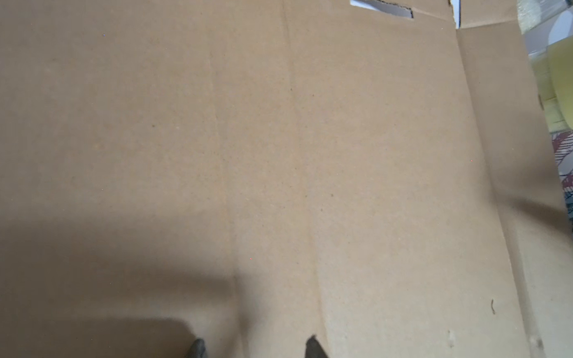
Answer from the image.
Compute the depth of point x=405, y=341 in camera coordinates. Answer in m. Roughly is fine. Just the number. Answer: 0.16
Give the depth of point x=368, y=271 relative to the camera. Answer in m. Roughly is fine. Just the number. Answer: 0.15
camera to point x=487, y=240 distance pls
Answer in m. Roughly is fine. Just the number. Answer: 0.21
